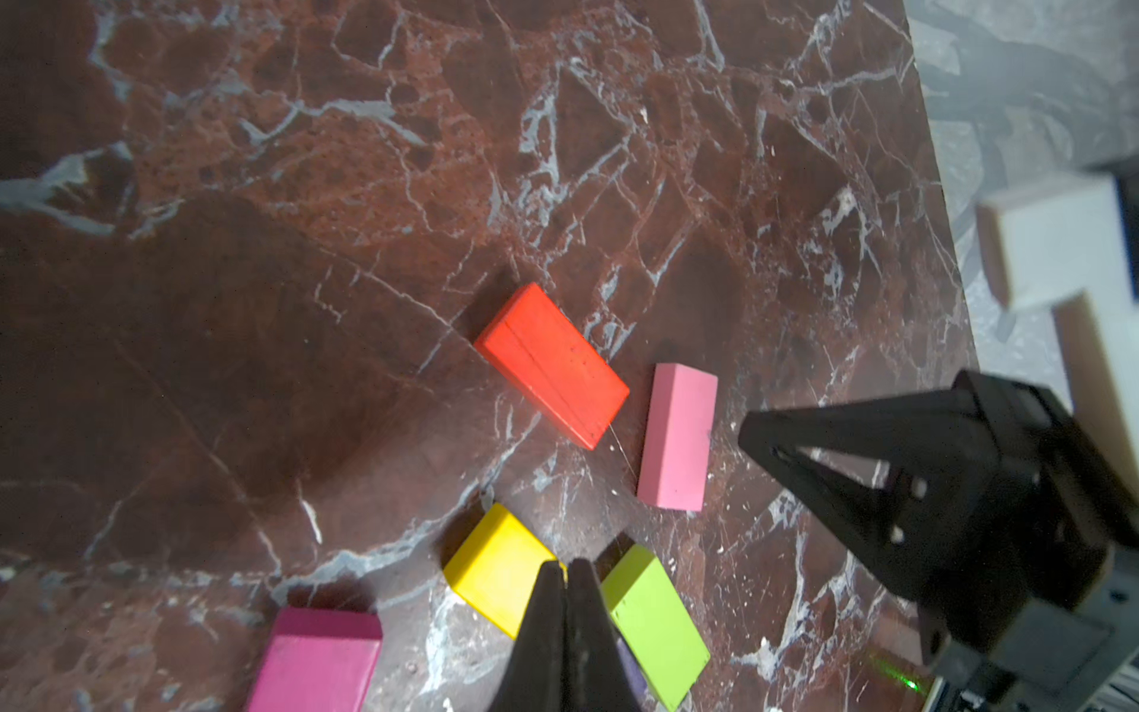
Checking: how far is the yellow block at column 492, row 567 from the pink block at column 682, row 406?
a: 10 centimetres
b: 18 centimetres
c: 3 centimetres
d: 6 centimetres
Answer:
a
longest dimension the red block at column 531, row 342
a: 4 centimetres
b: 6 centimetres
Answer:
b
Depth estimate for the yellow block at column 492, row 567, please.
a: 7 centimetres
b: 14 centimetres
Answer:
b
